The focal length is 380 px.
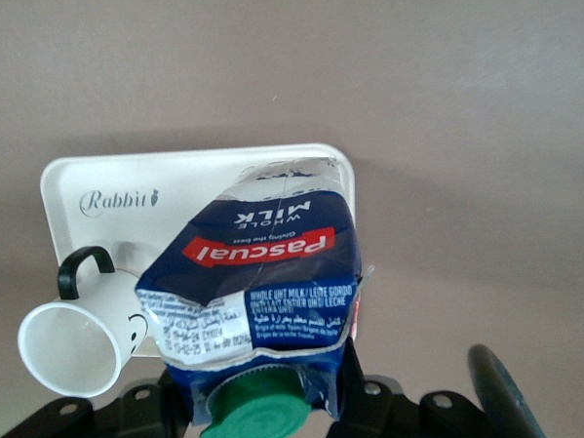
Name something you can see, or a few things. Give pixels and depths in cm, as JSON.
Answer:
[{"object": "milk", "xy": [259, 283], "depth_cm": 11.0}]

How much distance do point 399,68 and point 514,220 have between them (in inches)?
6.86

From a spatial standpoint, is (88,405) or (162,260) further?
(162,260)

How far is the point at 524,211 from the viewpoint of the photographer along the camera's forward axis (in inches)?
13.46

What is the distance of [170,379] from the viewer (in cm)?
12.2

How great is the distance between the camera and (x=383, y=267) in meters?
0.370

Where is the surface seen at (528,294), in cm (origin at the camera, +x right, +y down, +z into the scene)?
(22.9, 7.3, 36.3)

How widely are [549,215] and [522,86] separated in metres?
0.119

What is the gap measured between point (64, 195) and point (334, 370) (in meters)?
0.362

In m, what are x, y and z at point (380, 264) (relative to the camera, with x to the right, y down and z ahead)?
(0.087, 0.045, 0.370)

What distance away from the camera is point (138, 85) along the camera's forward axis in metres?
0.347

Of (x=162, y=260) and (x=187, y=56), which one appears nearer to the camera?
(x=162, y=260)

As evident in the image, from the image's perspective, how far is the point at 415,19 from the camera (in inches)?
12.17

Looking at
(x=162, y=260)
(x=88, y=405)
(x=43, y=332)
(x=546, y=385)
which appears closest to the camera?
(x=88, y=405)

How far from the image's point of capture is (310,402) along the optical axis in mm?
127

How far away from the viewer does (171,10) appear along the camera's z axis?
32.7 cm

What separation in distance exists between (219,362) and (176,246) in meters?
0.051

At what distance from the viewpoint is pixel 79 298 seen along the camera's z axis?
32.5 centimetres
